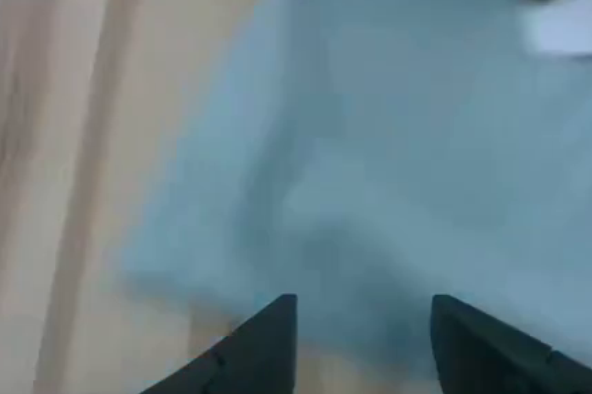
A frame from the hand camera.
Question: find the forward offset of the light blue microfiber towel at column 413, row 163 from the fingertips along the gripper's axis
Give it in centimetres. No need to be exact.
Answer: Roughly 6 centimetres.

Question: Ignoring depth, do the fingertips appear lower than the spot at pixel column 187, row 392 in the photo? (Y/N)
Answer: N.

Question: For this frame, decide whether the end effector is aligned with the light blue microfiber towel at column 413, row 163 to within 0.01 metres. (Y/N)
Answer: N.

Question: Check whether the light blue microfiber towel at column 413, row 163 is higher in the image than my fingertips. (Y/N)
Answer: Y.

